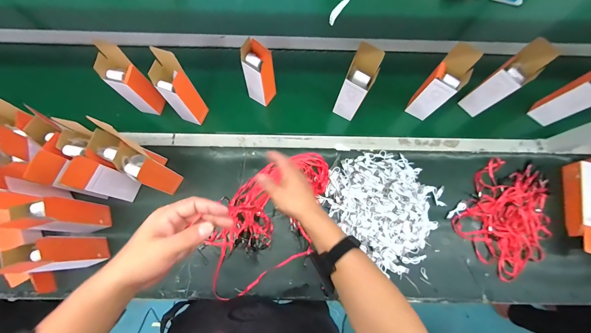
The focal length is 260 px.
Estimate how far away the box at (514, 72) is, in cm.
70.9
